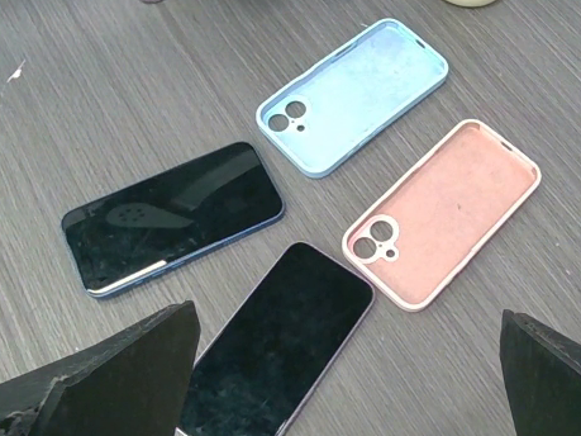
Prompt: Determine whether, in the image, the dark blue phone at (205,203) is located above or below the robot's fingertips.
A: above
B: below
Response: A

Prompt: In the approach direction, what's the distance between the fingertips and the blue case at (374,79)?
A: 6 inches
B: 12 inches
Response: B

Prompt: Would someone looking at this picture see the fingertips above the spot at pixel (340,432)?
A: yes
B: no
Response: A

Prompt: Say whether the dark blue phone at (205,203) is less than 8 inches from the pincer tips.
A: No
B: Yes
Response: A

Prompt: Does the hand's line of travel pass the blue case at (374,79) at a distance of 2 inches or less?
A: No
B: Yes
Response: A

